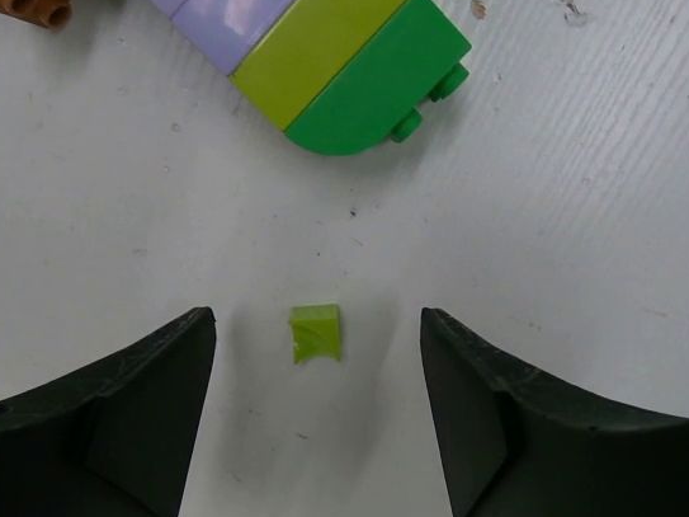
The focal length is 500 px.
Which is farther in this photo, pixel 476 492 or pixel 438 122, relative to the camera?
pixel 438 122

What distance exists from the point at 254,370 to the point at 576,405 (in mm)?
123

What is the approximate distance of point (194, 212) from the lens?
0.163 meters

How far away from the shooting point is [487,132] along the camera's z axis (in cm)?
15.5

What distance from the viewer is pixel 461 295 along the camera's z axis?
168mm

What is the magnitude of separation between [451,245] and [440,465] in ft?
0.274

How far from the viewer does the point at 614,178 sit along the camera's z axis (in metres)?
0.158

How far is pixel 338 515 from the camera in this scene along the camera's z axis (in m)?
0.190

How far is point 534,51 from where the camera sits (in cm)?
14.9

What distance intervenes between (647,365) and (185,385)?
153 mm

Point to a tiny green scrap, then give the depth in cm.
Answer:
(315, 332), 16.3 cm

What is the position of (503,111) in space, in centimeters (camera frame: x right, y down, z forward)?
(4.9, -4.5, 15.4)

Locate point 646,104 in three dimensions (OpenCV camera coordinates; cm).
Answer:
(9.2, -4.7, 15.2)

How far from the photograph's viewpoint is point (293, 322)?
163 millimetres

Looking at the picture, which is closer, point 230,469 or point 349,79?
point 349,79

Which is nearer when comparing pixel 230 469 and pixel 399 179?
pixel 399 179

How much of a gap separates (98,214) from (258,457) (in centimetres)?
10.5

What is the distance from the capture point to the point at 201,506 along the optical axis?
19.1cm
